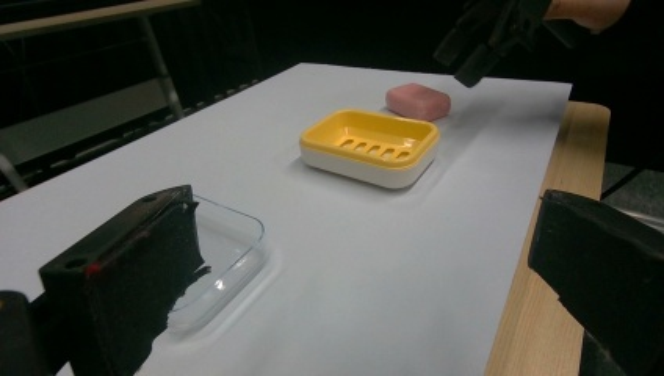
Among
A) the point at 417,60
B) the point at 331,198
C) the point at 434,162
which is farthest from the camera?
the point at 417,60

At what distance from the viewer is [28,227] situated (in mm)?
335

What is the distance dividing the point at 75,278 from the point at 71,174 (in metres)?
0.463

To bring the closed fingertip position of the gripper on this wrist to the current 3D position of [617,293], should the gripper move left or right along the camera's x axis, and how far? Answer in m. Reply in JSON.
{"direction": "right", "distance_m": 0.048}

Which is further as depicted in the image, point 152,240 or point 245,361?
point 245,361

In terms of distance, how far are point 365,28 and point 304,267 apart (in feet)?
4.384

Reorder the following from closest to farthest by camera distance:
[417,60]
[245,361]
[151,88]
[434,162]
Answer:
[245,361] < [434,162] < [417,60] < [151,88]

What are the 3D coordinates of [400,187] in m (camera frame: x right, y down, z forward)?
(0.063, -0.001, 0.317)

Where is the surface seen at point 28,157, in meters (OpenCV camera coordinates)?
(-1.233, -0.126, 1.371)

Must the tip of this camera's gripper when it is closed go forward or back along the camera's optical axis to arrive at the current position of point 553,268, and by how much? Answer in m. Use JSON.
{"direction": "back", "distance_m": 0.028}

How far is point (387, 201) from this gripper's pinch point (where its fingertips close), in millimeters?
206

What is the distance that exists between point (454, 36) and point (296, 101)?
0.259 metres

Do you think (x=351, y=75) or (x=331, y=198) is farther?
(x=351, y=75)

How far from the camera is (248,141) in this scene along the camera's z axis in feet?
1.473

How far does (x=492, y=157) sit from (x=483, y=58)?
3.96 inches

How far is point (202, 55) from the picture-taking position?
6.953 ft

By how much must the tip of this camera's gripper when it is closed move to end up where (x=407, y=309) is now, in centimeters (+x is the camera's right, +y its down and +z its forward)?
(3.9, 7.1, 10.6)

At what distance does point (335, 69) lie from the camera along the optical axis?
0.681m

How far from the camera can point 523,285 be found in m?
0.226

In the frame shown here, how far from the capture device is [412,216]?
293 millimetres

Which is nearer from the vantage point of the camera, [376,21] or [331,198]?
[331,198]

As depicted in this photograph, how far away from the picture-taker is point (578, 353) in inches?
7.37

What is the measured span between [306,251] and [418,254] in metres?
0.088

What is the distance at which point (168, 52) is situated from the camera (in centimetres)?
201.2

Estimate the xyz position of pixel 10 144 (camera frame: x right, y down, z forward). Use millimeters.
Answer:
(-1260, -170, 1321)

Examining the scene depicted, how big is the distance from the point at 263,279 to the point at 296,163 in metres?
0.166

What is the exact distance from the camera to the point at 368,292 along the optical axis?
234 mm
